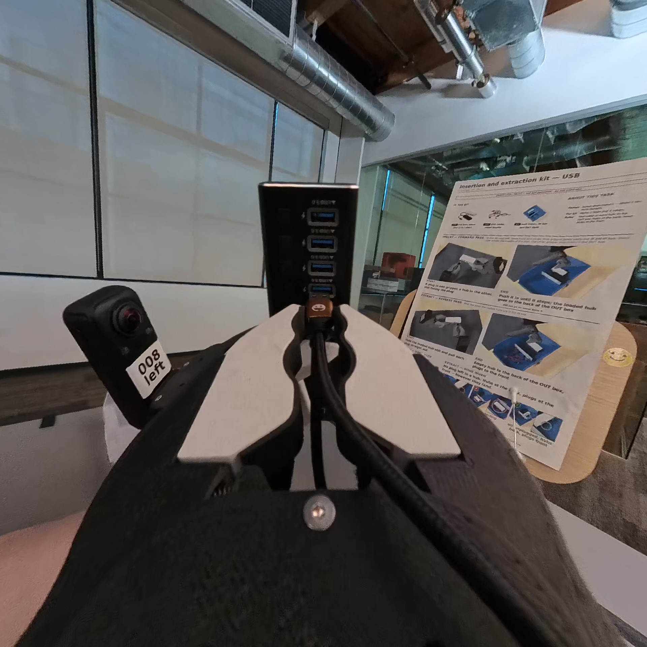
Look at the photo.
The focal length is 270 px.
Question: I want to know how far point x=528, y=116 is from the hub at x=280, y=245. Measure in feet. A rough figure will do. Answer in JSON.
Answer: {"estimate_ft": 10}

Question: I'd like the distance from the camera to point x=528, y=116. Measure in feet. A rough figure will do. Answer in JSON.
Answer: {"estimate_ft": 7}

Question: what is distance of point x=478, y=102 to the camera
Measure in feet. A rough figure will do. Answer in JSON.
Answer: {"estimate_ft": 8}

